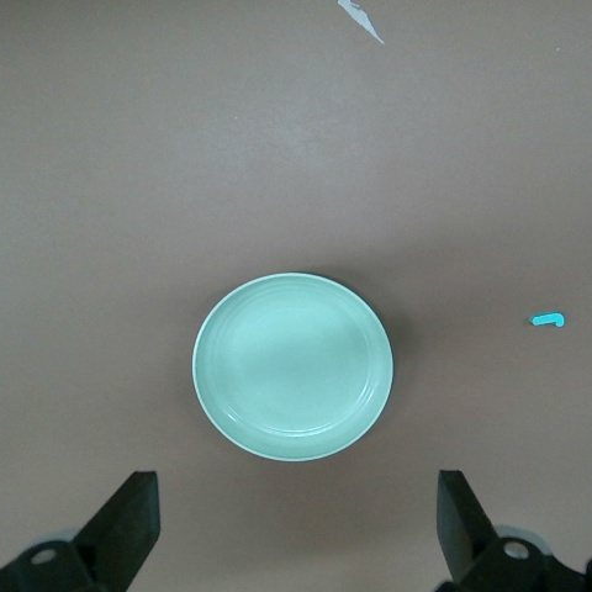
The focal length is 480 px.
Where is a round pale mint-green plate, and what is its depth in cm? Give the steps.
Position in the image: (294, 366)
Edges: (193, 366), (392, 366)
Size in pixels = 392 − 193 = 199 px
Physical size ≈ 19.9 cm
Depth = focal length × physical size / size in pixels = 480 × 19.9 / 199 = 48.0 cm
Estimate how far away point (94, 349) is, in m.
0.491
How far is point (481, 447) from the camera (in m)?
0.526
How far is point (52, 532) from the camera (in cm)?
53.8
